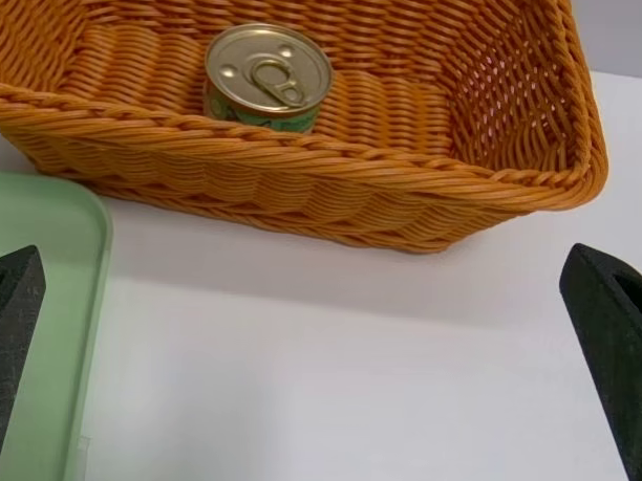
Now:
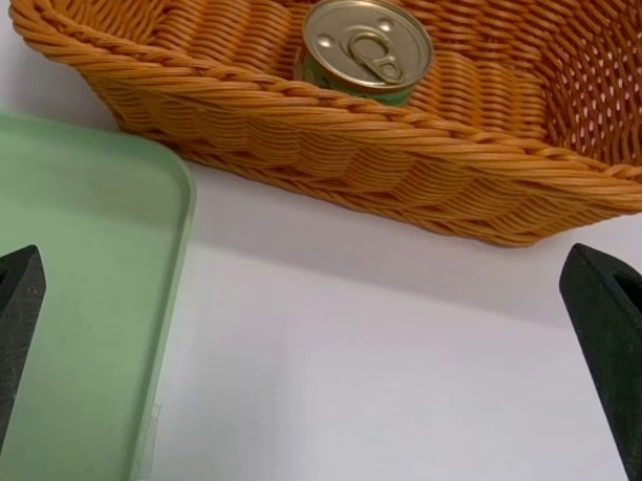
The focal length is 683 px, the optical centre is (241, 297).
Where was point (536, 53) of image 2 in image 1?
[437, 66]
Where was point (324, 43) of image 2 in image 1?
[227, 73]
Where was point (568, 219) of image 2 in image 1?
[469, 224]
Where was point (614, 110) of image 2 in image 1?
[508, 116]
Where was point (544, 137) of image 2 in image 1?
[450, 146]
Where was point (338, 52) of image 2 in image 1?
[241, 81]
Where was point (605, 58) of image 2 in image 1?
[498, 66]
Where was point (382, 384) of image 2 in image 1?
[306, 397]
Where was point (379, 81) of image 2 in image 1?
[282, 105]
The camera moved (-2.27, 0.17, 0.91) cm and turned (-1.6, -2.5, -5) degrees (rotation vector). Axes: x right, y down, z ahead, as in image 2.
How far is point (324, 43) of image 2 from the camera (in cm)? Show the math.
In image 1: (227, 73)
Lens distortion: small
With the camera's turn undone = (227, 73) rotated by (1.6, 2.5, 5) degrees = (277, 52)
Shift in x = 277 - 324 = -47 px
Pixels from centre = 277 - 241 = 36 px
Depth = (focal length × move right - pixels from centre × move ahead) / shift = (683 × (-2.27) - 36 × 0.91) / (-47) = (-1550.41 - 32.76) / (-47) = -1583.17 / (-47) = 33.7 cm
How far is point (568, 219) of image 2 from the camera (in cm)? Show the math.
In image 1: (469, 224)
Lens distortion: small
With the camera's turn undone = (469, 224) rotated by (1.6, 2.5, 5) degrees = (510, 225)
Shift in x = 510 - 568 = -58 px
Pixels from centre = 510 - 241 = 269 px
Depth = (focal length × move right - pixels from centre × move ahead) / shift = (683 × (-2.27) - 269 × 0.91) / (-58) = (-1550.41 - 244.79) / (-58) = -1795.2 / (-58) = 31.0 cm
